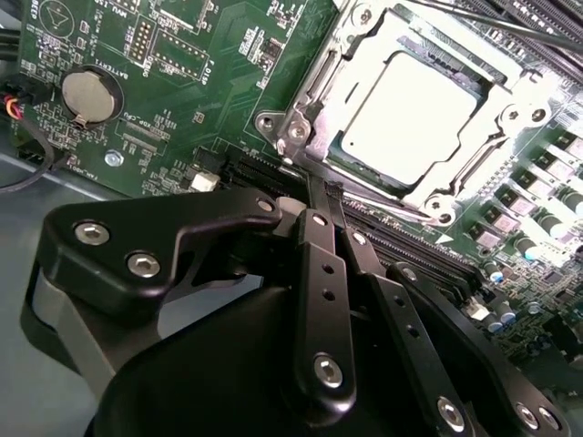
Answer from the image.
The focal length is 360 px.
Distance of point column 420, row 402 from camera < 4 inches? Yes.
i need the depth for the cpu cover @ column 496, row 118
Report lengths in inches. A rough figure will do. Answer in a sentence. In this image, the depth of the cpu cover @ column 496, row 118 is roughly 6 inches.
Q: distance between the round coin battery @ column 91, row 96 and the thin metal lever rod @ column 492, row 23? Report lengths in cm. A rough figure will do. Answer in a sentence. From the round coin battery @ column 91, row 96 to the thin metal lever rod @ column 492, row 23 it is 15 centimetres.
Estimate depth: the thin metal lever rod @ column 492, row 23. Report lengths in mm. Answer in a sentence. The camera is separated from the thin metal lever rod @ column 492, row 23 by 125 millimetres.
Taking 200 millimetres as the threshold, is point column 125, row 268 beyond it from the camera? No.
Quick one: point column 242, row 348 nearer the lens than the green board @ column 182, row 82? Yes.
